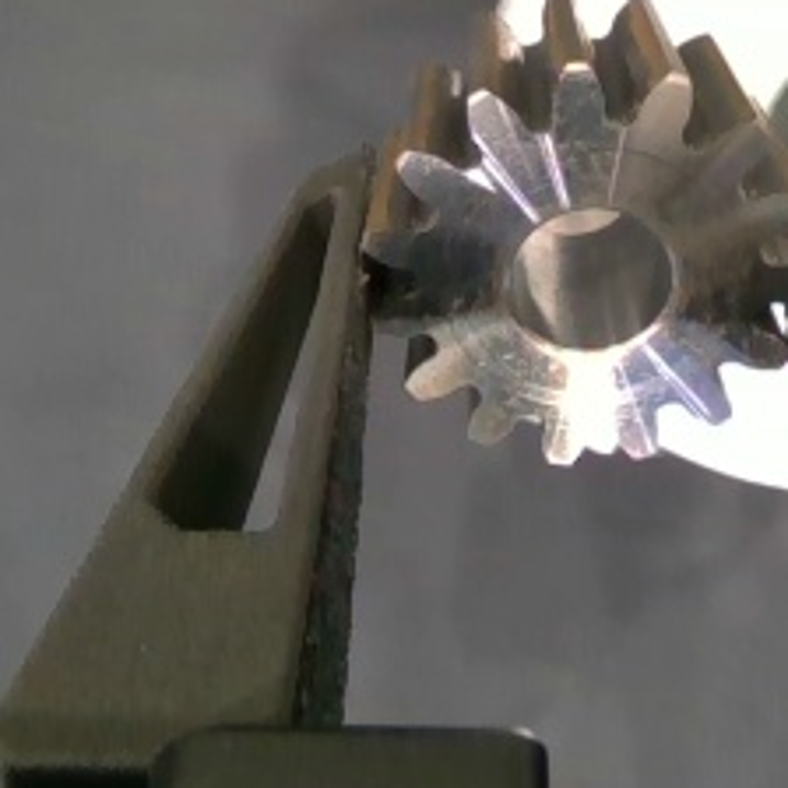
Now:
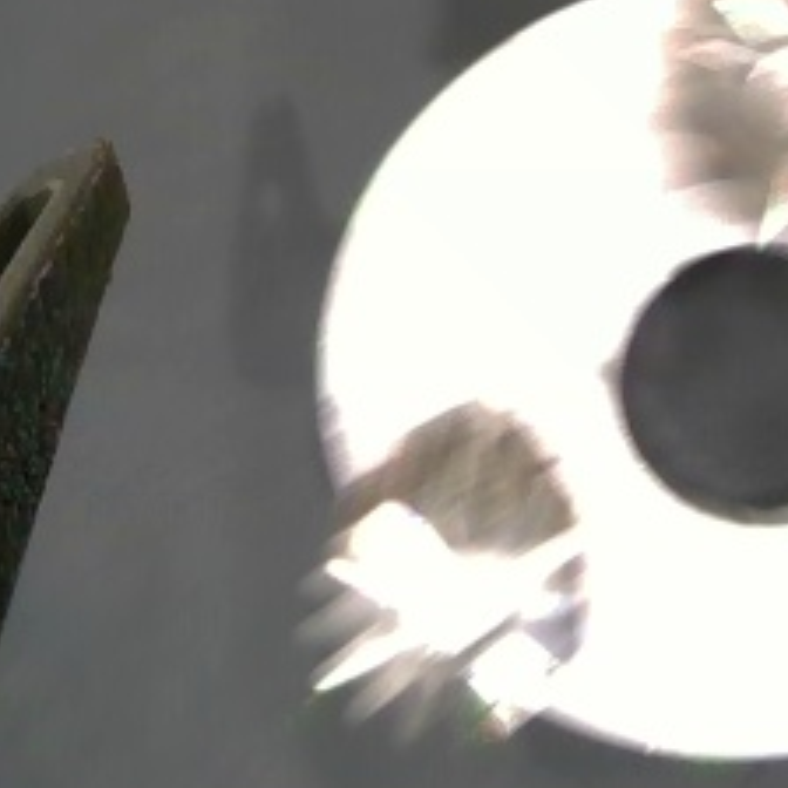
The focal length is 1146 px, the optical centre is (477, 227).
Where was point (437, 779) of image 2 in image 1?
[548, 530]
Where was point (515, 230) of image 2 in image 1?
out of view
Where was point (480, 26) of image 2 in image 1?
out of view
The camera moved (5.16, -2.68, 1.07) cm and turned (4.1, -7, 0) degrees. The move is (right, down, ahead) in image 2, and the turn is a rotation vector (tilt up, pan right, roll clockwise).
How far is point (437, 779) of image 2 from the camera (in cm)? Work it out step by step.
In image 1: (548, 530)
Lens distortion: small
Corrected for the turn = (548, 530) rotated by (-4.1, 7, 0) degrees = (694, 625)
Disparity in x = 694 - 437 = 257 px
Pixels from centre = 694 - 477 = 217 px
Depth = (focal length * move right - pixels from centre * move ahead) / disparity = (1146 * 5.16 - 217 * 1.07) / 257 = (5913.36 - 232.19) / 257 = 5681.17 / 257 = 22.1 cm
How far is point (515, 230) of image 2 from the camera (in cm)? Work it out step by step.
In image 1: out of view, so can't triangulate
Depth by eye: about 18.8 cm
